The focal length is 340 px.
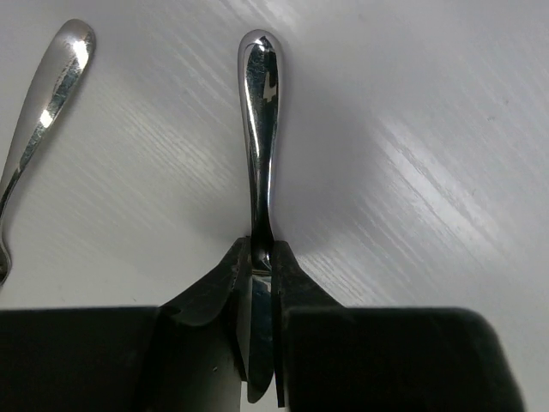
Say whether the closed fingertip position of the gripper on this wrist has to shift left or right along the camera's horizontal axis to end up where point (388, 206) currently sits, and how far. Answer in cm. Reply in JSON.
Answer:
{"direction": "right", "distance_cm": 5.1}

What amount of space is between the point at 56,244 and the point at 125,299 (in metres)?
0.040

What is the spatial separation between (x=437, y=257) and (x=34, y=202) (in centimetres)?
17.5

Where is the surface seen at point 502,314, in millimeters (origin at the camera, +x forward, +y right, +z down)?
(152, 103, 47)

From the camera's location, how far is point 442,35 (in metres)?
0.109

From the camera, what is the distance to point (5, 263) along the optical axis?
156 mm

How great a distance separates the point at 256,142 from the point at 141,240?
0.228 feet

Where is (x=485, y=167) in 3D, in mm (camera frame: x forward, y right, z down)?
(126, 79, -16)

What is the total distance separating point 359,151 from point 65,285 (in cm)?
15.1

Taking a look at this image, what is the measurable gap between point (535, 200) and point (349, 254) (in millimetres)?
75

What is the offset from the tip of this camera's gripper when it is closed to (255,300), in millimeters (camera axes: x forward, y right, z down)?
(2, -4, 24)

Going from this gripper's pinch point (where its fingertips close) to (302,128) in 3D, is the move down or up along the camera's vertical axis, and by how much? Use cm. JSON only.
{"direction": "up", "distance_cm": 4.7}

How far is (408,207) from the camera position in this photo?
0.134 m

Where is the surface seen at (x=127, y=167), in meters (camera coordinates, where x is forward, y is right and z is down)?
(0.135, -0.060, -0.017)

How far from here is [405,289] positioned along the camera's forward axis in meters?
0.150

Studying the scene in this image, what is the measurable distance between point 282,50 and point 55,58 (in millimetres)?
80

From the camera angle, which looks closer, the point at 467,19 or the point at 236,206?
the point at 467,19

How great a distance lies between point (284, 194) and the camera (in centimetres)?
13.6

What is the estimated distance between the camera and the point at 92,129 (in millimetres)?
129

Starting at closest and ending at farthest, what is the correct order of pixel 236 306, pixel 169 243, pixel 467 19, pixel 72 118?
pixel 236 306, pixel 467 19, pixel 72 118, pixel 169 243

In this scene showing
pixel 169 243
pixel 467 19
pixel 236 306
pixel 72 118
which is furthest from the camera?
pixel 169 243

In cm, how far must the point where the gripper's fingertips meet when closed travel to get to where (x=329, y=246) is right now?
2.9

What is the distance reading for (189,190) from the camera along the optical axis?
138 millimetres

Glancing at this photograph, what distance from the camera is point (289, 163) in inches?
5.13

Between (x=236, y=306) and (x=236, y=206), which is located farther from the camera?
(x=236, y=206)

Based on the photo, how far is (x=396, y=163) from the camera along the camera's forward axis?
0.127 m

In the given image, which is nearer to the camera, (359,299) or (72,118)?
(72,118)
